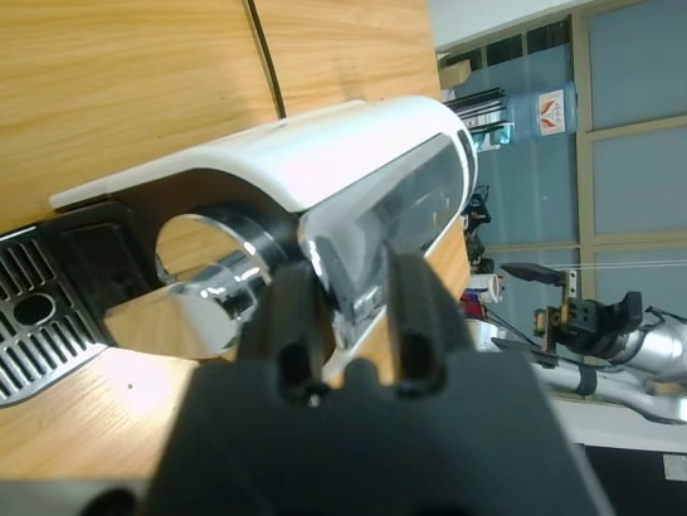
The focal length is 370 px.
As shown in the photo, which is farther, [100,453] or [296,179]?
[100,453]

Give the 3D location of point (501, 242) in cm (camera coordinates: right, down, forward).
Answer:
(95.1, -9.4, 224.8)

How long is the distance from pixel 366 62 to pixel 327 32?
10.9 cm

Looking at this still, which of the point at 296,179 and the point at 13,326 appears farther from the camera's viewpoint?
the point at 13,326

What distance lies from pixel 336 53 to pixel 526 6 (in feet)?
4.670

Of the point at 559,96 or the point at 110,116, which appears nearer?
the point at 110,116

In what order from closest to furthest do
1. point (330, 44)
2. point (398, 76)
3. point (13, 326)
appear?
1. point (13, 326)
2. point (330, 44)
3. point (398, 76)

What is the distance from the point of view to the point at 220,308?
119mm

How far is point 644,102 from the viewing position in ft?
5.557

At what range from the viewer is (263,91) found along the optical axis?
0.406m

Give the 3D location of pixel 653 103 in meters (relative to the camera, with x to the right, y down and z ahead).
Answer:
(1.397, -0.694, 1.679)

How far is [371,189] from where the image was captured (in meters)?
0.145

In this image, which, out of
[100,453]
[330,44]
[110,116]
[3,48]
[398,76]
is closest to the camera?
[3,48]

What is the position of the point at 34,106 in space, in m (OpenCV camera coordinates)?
(-0.191, -0.094, 0.234)

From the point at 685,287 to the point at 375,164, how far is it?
247.1 cm

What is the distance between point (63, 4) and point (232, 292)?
26.4 centimetres

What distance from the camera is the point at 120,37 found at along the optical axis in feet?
0.922

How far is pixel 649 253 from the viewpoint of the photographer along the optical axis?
1911 mm

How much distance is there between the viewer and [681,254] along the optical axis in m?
1.845

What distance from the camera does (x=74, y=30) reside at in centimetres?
25.5

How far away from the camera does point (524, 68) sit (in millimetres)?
1876

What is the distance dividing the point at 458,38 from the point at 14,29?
1.808m

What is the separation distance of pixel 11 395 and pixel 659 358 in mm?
577
